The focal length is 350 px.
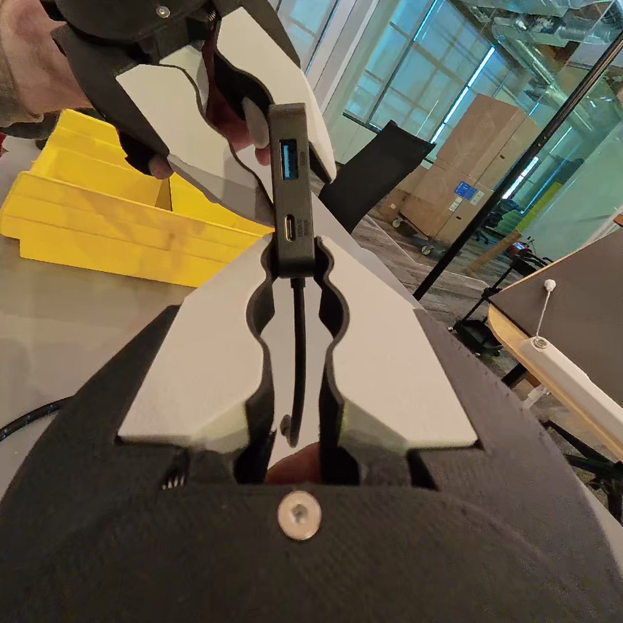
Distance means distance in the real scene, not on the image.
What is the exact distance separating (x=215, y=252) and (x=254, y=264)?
1.034 feet

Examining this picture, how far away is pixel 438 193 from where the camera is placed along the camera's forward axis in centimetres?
378.2

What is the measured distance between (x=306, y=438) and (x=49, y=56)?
35.4 centimetres

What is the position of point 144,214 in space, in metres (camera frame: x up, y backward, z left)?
(0.101, -0.341, 0.171)

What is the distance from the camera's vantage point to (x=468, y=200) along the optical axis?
3.654 meters

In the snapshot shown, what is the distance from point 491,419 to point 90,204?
371mm

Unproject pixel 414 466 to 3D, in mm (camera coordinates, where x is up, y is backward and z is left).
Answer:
(-26, -66, -18)

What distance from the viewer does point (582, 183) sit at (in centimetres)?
417.6

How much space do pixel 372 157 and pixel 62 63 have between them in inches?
52.97

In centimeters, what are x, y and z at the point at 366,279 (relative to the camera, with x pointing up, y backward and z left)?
(1.1, -10.7, -1.7)

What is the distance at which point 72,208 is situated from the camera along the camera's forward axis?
316 mm

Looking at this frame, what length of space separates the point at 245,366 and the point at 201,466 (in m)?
0.023

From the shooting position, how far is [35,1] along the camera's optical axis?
177 millimetres

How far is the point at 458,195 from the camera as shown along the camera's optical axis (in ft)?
11.801

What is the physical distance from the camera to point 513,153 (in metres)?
3.487

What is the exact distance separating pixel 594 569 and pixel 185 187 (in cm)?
58.1

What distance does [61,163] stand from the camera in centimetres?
44.4

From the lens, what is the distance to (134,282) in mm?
397
